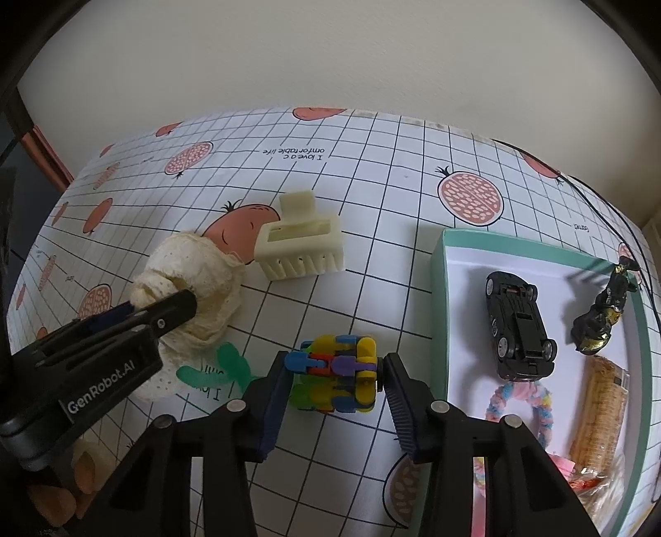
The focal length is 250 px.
1. which is nearer, the point at (317, 364) or the point at (263, 329)
The point at (317, 364)
2. Let me know the depth of the point at (246, 251).
17.7 centimetres
3. Distance between the point at (464, 399) and the point at (375, 362) please
6.7 centimetres
4. Find the depth of the point at (216, 373).
13.9 centimetres
5. What distance separates the point at (375, 362) from the camera?
10.2 centimetres
6. Estimate depth: the point at (538, 257).
13.7 centimetres
7. If I'm looking through this camera, how far away is the point at (464, 399)?
12.1 centimetres
